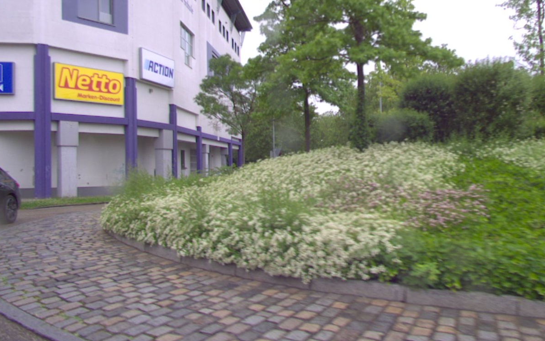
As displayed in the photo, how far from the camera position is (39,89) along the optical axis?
81.7 ft

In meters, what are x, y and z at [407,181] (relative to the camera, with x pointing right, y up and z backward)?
(1.88, -0.15, -6.16)

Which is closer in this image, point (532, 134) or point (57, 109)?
point (532, 134)

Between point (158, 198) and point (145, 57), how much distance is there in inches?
951

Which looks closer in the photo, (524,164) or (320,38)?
(524,164)

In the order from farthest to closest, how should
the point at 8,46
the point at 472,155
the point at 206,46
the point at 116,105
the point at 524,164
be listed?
the point at 206,46
the point at 116,105
the point at 8,46
the point at 472,155
the point at 524,164

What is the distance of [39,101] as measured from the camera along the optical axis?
2492 centimetres

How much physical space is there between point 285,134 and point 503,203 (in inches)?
2382

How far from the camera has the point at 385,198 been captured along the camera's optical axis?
5901 mm

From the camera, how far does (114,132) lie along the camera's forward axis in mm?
30628

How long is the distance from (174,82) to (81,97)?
7451mm

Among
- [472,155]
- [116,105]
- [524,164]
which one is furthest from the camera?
[116,105]

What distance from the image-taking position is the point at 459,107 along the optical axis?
11100mm

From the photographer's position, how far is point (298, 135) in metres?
64.7

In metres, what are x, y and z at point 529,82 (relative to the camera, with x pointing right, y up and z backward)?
(5.14, 1.71, -8.55)

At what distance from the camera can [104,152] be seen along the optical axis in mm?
29751

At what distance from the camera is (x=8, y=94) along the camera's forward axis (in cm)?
2505

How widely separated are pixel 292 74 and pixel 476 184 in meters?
8.35

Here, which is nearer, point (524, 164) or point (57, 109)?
point (524, 164)

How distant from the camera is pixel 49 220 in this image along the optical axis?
30.8 feet

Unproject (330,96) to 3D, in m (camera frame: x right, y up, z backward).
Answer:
(1.88, 2.31, -14.47)

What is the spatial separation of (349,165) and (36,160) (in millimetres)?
23807

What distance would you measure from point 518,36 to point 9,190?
17664 millimetres
